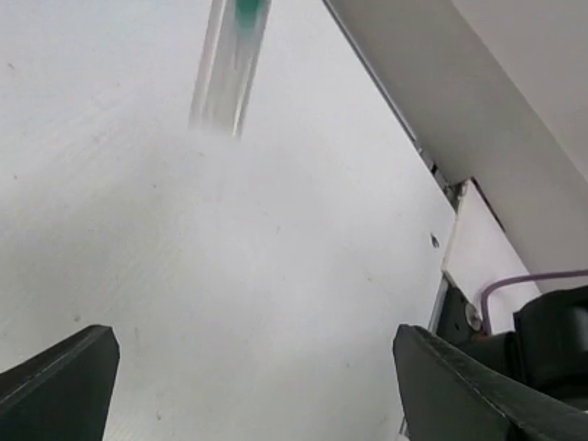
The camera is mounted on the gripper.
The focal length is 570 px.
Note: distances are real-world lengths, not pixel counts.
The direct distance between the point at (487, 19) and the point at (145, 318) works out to 50.9 cm.
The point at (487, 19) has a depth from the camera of 62.2 cm.
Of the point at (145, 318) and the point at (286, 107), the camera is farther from the point at (286, 107).
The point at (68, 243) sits 27.0 cm from the camera.
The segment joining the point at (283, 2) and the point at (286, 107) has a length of 12.1 cm.
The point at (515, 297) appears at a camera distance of 69.3 cm.
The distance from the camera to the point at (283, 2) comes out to 52.5 cm.
